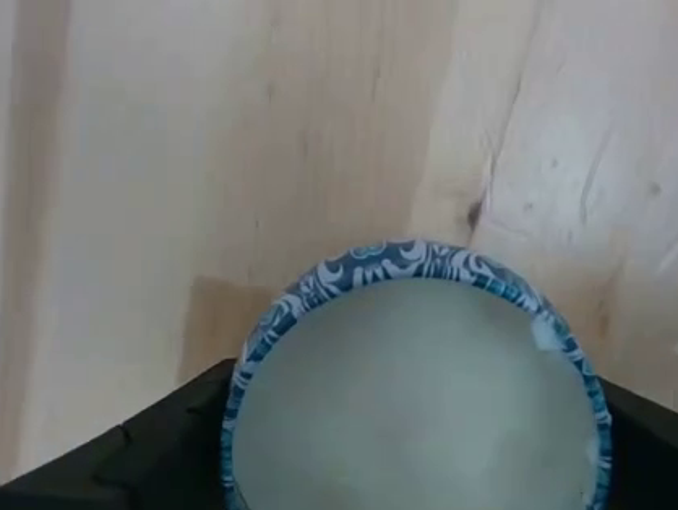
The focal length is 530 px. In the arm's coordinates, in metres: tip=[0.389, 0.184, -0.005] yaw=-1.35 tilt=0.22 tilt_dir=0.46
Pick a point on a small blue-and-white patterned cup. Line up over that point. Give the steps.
Small blue-and-white patterned cup: pixel (416, 424)
Where the gripper would land: (400, 384)
Error right in the picture ≈ 0.001 m
Error up in the picture ≈ 0.003 m
Picture right, in the arm's axes = (cos(yaw), sin(yaw)) = (cos(-1.35), sin(-1.35)) = (0.219, -0.976)
Picture up, in the arm's axes = (-sin(yaw), cos(yaw)) = (0.976, 0.219)
Move = error right · picture right + error up · picture up = 0.001 · (0.219, -0.976) + 0.003 · (0.976, 0.219) = (0.003, 0.000) m
Goal = tip + move = (0.389, 0.184) + (0.003, 0.000) = (0.392, 0.184) m
Length of the move = √(0.003² + 0.000²) = 0.003 m
Already lined up (within 0.02 m)? 0.003 < 0.02, so yes
